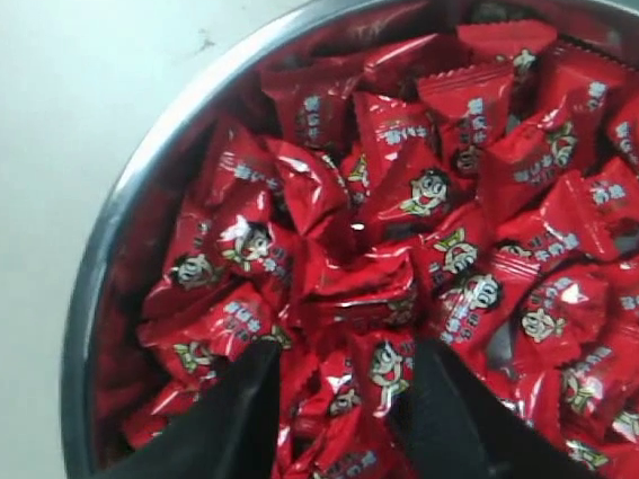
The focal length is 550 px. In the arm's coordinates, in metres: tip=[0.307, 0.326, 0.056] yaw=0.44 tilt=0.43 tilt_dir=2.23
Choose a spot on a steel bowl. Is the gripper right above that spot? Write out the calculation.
Steel bowl: pixel (107, 377)
Spot straight below the gripper: (358, 352)
Gap right in the image ≈ -0.075 m
Gap up in the image ≈ -0.010 m
Image right, in the arm's axes = (cos(yaw), sin(yaw)) = (cos(0.44), sin(0.44)) = (0.905, 0.426)
Image up, in the arm's axes = (-sin(yaw), cos(yaw)) = (-0.426, 0.905)
Move = gap right * image right + gap up * image up = -0.075 * (0.905, 0.426) + (-0.010) * (-0.426, 0.905) = (-0.064, -0.041) m
New position = tip + move = (0.307, 0.326) + (-0.064, -0.041) = (0.243, 0.285) m
Length of the move = sqrt((-0.064)^2 + (-0.041)^2) = 0.076 m
Lined up (within 0.02 m)? 0.076 >= 0.02, so no
